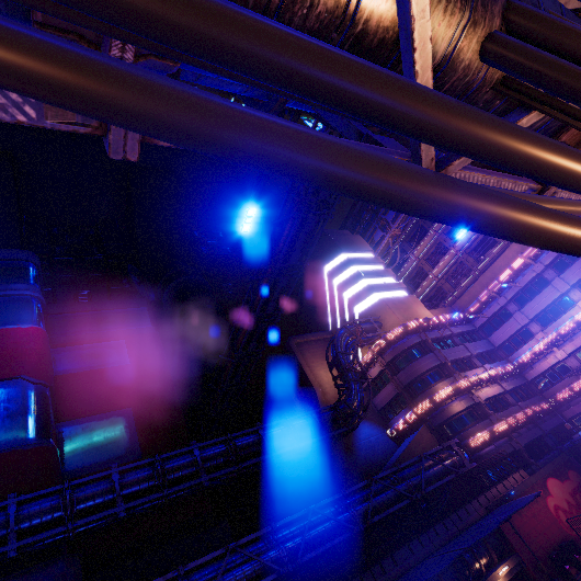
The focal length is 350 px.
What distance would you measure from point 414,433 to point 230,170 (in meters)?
58.1

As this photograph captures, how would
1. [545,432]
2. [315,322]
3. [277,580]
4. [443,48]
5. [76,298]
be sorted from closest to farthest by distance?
1. [443,48]
2. [277,580]
3. [545,432]
4. [315,322]
5. [76,298]

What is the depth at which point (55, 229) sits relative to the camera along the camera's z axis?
199 feet

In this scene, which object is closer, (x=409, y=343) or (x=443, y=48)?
(x=443, y=48)

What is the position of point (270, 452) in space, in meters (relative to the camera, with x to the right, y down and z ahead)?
(-1.50, 11.60, 24.38)

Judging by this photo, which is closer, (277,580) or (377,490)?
(277,580)

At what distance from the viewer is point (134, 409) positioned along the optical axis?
107 feet

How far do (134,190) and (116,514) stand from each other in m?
55.2

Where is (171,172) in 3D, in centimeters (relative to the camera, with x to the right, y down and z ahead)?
(-2235, -2177, 6538)

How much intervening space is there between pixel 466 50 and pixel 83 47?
3.08m

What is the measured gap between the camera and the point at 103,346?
3666 cm

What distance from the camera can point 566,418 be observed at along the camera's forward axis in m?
37.1

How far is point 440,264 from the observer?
55251 millimetres

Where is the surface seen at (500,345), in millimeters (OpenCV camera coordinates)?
(24364, 6616, 42371)

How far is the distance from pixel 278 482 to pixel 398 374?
818 inches

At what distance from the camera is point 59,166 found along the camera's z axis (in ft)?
184

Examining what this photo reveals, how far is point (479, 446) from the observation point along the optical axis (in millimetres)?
31772

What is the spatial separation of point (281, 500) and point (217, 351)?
758 inches

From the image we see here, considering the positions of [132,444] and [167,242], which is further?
[167,242]

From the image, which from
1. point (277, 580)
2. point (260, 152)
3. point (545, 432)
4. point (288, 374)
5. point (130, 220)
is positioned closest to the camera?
point (260, 152)

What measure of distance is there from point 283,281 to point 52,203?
180 feet

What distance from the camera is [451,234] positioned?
5502 cm

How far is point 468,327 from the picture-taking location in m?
43.7
